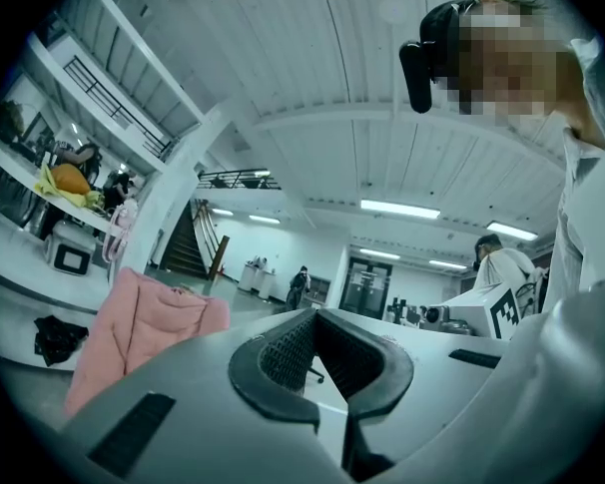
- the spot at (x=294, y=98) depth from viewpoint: 1280 mm
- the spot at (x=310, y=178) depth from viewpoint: 2575 mm
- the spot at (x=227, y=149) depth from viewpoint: 4059 mm
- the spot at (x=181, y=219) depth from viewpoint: 2901 mm
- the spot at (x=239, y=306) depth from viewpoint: 2712 mm
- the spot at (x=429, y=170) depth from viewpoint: 1486 mm
